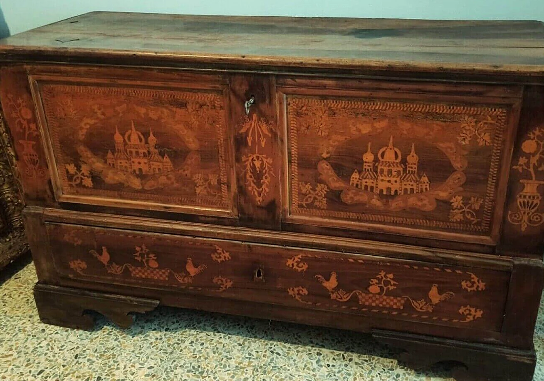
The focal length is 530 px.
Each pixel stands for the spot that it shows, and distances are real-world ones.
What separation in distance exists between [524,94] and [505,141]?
12cm

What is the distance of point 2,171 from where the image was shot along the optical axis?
2080 millimetres

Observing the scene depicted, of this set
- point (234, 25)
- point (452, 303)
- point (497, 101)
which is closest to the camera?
point (497, 101)

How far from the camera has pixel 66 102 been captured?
1498 mm

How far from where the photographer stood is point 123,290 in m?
1.71

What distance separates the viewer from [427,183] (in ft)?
4.35

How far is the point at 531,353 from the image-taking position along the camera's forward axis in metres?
1.42

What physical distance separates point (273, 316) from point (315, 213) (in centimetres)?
38

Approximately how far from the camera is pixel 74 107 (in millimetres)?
1498

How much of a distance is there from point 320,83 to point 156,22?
74 cm

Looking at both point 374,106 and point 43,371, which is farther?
point 43,371

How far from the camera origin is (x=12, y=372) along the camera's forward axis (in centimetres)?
161

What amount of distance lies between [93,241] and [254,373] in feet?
2.10

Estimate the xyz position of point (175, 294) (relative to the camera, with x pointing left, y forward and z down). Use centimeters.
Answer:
(30, 167, 33)

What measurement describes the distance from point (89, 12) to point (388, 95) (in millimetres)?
1260

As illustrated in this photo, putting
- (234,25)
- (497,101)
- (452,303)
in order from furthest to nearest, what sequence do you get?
(234,25) → (452,303) → (497,101)

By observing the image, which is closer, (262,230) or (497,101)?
(497,101)

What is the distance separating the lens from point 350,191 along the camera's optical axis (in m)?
1.39

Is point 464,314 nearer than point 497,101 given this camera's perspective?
No

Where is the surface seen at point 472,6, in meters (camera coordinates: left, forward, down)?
(-0.65, 1.67, -0.59)

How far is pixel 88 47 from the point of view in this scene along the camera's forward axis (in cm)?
141

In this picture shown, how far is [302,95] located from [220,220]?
449 mm

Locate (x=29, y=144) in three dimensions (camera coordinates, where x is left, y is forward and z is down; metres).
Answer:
(0.72, 1.57, -0.14)
